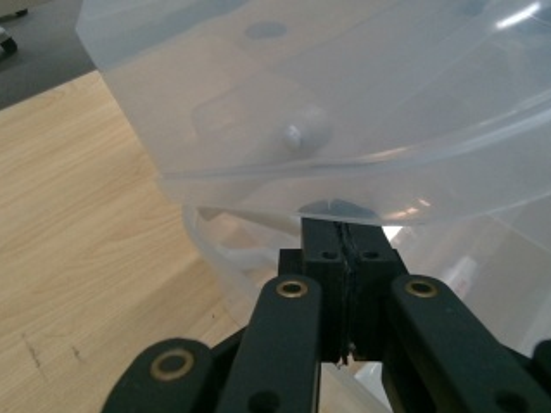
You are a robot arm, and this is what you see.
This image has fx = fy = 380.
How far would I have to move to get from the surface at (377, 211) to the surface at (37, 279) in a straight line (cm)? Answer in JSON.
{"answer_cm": 28}

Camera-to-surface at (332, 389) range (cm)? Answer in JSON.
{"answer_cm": 23}

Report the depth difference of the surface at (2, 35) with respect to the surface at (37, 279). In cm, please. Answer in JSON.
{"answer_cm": 123}

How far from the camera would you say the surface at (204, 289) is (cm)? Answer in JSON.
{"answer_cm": 28}

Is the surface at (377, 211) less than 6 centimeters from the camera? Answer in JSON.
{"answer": false}

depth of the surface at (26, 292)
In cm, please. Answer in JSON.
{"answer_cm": 28}

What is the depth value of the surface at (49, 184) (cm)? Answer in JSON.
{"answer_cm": 35}

